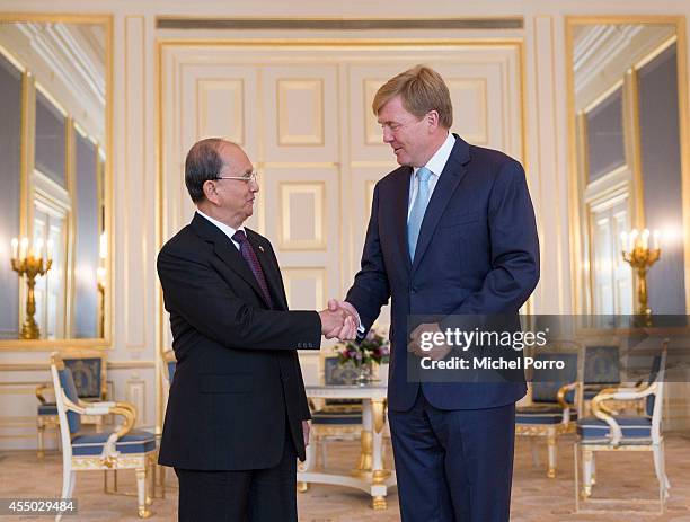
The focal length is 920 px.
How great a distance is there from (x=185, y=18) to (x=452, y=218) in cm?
626

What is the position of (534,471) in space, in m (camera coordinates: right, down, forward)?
(1.33, 1.47, 6.44)

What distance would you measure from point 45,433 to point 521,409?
13.2ft

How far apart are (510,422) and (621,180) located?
6.36 metres

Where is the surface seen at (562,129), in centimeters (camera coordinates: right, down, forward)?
(191, -116, 809)

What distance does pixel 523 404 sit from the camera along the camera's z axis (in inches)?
307

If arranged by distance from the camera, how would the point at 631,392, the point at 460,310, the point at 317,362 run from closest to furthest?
the point at 460,310, the point at 631,392, the point at 317,362

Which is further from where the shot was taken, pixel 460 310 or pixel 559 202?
pixel 559 202

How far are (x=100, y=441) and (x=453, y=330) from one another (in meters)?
3.37

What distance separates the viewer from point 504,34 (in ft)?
26.6

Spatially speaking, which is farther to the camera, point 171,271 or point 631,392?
point 631,392

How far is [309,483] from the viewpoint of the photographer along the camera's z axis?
6090mm

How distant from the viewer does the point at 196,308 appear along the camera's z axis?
2.42 meters

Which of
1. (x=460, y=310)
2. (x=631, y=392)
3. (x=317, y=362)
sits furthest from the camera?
(x=317, y=362)

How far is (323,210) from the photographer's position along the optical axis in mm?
8062

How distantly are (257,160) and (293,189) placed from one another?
405mm

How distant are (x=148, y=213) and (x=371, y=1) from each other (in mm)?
2683

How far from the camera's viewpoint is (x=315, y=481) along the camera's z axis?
5.74 metres

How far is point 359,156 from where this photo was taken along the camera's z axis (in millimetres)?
8102

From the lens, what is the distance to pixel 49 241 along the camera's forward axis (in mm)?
7926

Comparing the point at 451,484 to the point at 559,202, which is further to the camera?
the point at 559,202

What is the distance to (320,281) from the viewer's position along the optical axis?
800cm

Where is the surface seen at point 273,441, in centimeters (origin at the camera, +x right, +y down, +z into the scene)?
(-19, 48, 245)
